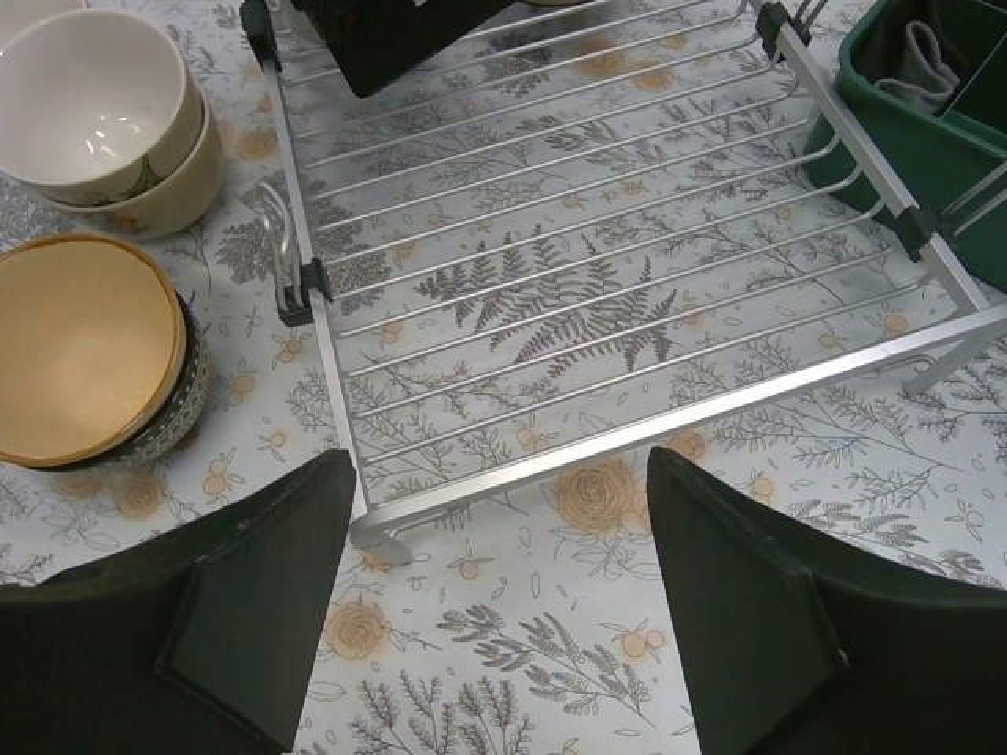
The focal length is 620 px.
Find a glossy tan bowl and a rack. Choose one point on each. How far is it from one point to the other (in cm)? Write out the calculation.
Glossy tan bowl: at (180, 200), depth: about 36.5 cm
Rack: at (571, 219), depth: about 39.4 cm
Offset across the image: about 23.6 cm
Depth offset = 39.4 - 36.5 = 2.9 cm
Straight-line distance = sqrt(offset across the image^2 + depth offset^2) = sqrt(23.6^2 + 2.9^2) = 23.8 cm
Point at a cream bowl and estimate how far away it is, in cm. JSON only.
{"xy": [99, 93], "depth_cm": 38.0}
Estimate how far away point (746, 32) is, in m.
0.45
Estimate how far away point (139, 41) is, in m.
0.36
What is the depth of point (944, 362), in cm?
30.7
